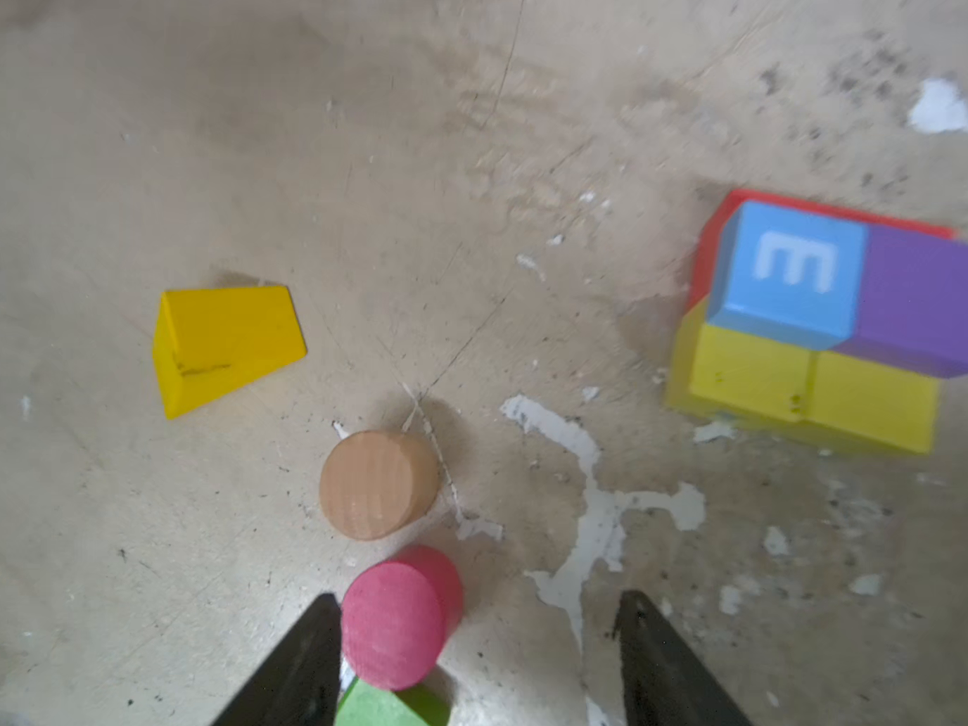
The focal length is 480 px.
Which would a vertical shutter slit moving right-to-left across the frame expose last, the wood block tower or the yellow wedge?
the yellow wedge

Sweeping your gaze from the left side of the picture, which of the wood block tower or the yellow wedge would you notice earlier?
the yellow wedge

If a vertical line is drawn on the image halfway between the tan cylinder @ <378, 482> and the purple cube @ <926, 305>, is the tan cylinder @ <378, 482> to its right or left?
left

In the horizontal range covered by the purple cube @ <926, 305> and the tan cylinder @ <378, 482>, is the tan cylinder @ <378, 482> at the right or left end?
left

If a horizontal line swept up the image from its bottom edge, which would it touch first, the pink cylinder @ <399, 622> or the wood block tower?
the pink cylinder

